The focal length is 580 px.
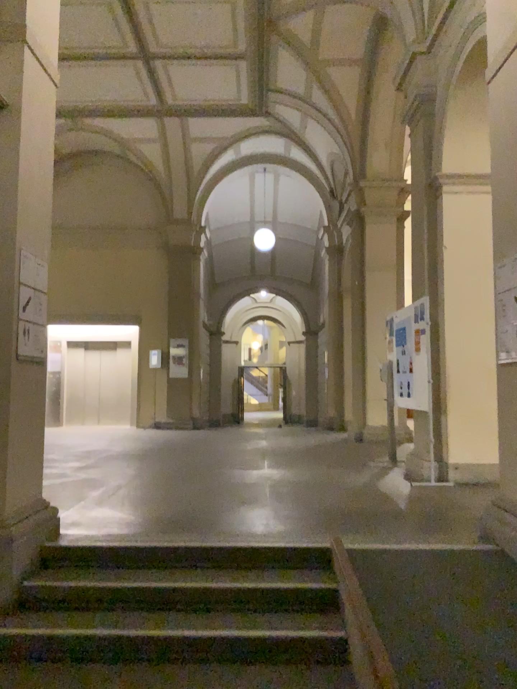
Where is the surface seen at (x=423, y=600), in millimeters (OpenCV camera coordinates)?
(817, 1302, 2844)

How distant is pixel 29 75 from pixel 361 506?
13.3 feet

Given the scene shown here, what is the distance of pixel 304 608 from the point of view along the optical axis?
10.6 feet

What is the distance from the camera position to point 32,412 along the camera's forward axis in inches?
138

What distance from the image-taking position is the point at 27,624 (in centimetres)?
296

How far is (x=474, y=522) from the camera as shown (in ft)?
12.9

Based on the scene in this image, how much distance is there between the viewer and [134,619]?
3105 millimetres

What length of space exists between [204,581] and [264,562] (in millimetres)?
387

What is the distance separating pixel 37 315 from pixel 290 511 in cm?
256

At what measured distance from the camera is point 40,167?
3605mm

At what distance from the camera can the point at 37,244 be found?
3.52 metres

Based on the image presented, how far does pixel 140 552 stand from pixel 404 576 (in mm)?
1626

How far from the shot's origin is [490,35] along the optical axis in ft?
12.7

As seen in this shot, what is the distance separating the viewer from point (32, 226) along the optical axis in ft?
11.5

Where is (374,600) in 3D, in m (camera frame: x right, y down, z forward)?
(0.57, 1.29, 2.82)

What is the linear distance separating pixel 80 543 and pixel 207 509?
126cm

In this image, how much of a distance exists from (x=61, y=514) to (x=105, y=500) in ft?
1.42

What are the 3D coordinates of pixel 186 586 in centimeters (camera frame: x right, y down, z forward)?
(-42, 148, 340)
